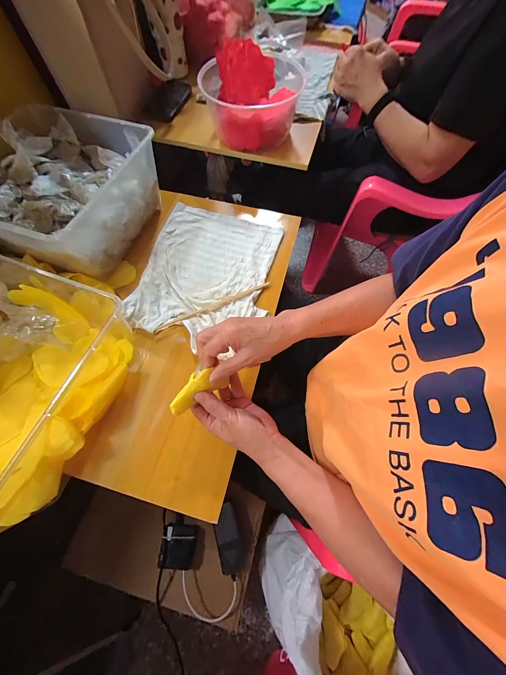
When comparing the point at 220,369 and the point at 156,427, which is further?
the point at 156,427

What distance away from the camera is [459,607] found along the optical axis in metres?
0.156

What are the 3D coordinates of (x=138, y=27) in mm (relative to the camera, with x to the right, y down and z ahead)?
(-274, -740, 598)

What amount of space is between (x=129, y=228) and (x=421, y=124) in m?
0.653

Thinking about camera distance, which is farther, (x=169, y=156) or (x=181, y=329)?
(x=169, y=156)

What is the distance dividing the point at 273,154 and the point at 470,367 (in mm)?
608

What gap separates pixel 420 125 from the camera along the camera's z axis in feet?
1.756

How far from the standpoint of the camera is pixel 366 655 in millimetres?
497

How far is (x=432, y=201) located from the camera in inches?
23.78

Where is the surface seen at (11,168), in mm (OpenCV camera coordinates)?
(-450, -315, 466)

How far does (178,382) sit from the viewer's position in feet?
1.364

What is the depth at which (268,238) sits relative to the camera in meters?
0.537

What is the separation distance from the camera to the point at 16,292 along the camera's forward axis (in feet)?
1.379

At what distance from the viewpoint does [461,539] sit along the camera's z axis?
15.7 cm

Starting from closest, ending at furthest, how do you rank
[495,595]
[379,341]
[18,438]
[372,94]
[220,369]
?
1. [495,595]
2. [379,341]
3. [220,369]
4. [18,438]
5. [372,94]

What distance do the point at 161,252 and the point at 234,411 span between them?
1.229ft

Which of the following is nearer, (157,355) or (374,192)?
(157,355)

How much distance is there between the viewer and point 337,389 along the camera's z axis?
311 millimetres

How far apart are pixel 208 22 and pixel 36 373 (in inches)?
38.42

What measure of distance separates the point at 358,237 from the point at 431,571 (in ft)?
2.649

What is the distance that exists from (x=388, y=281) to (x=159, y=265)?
41.8 cm

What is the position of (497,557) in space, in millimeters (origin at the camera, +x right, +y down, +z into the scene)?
(138, 125, 142)

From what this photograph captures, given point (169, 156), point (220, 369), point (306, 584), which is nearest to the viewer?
point (220, 369)
